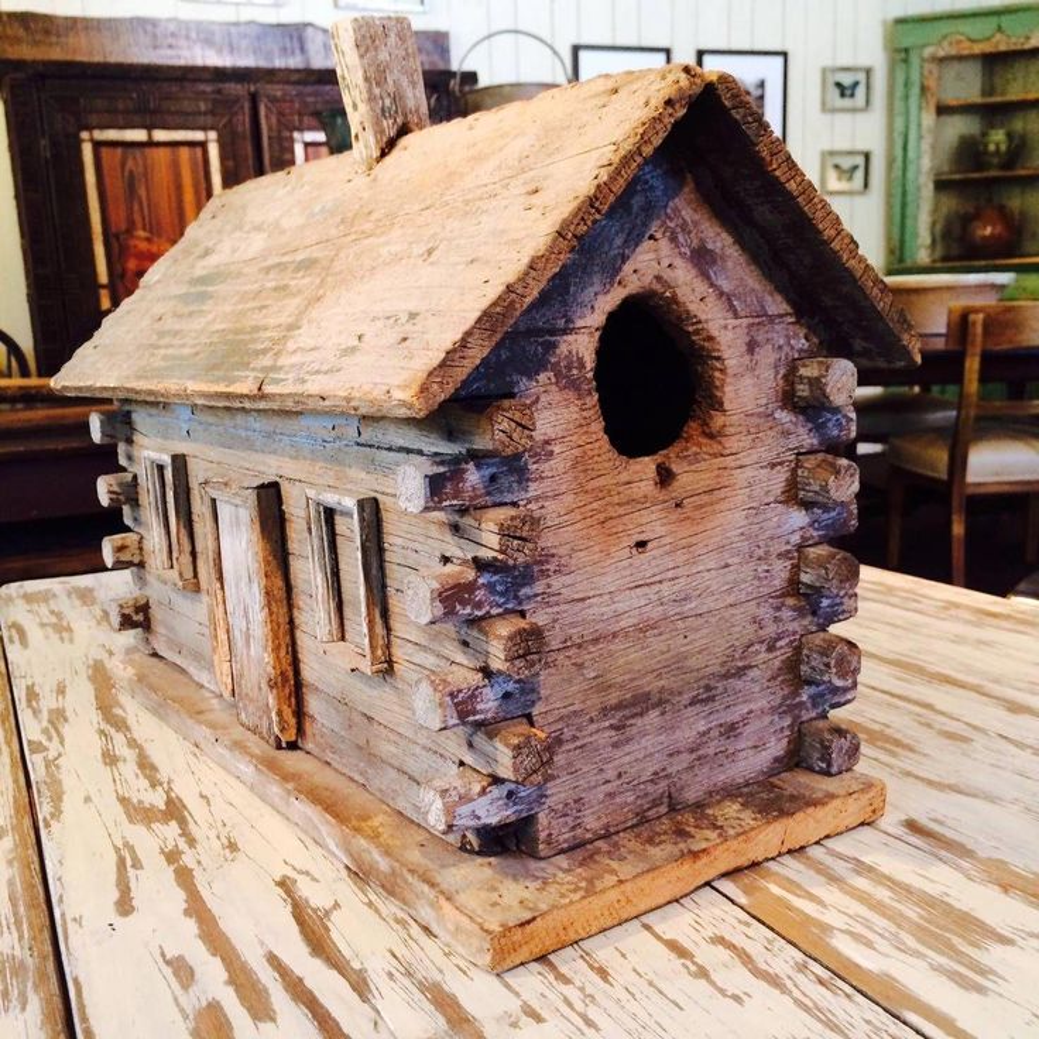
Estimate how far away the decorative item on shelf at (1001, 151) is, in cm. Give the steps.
Opposite edges: (974, 148), (1022, 148)
True size ≈ 29.5 cm
Size in the image = 1022 - 974 = 48 px
Focal length ≈ 1050 px
Depth = focal length × true size / size in the image = 1050 × 29.5 / 48 = 645.3 cm
